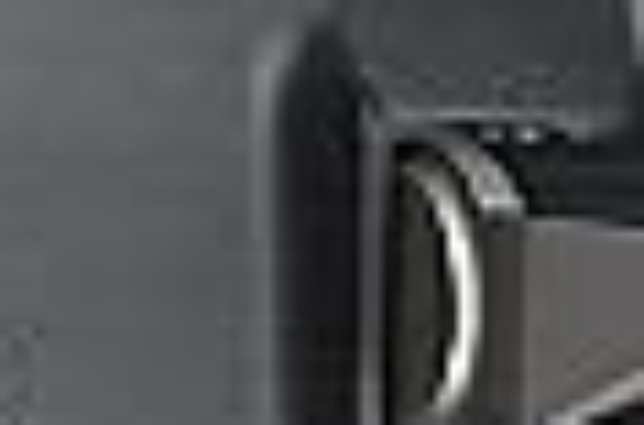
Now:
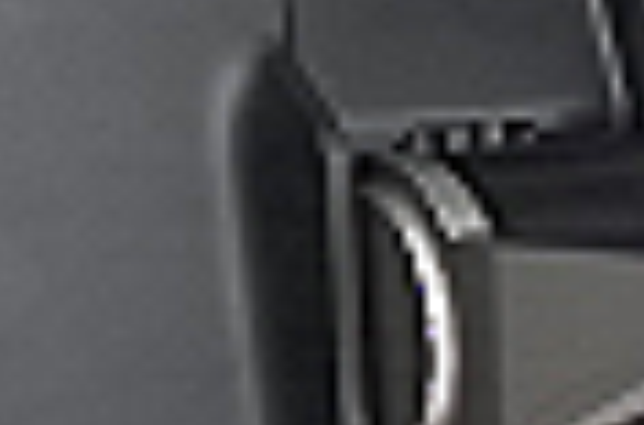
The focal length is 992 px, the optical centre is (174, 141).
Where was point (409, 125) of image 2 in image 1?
[442, 122]
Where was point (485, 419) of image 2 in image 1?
[503, 388]
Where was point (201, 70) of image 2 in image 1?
[250, 40]
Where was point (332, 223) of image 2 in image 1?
[366, 193]
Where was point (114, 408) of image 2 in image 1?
[134, 357]
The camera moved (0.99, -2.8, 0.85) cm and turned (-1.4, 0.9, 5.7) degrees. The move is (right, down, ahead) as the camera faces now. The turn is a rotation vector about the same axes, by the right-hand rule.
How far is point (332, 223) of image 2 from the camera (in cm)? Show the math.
Same point in image 1: (366, 193)
Lens distortion: small
Without the rotation = (366, 193) rotated by (1.4, -0.9, -5.7) degrees = (353, 150)
Parallax in y = 150 - 223 = -73 px
Pixels from centre = 150 - 141 = 9 px
Depth = (focal length × move down - pixels from centre × move ahead) / parallax = (992 × (-2.8) - 9 × 0.85) / (-73) = (-2777.6 - 7.65) / (-73) = -2785.25 / (-73) = 38.2 cm
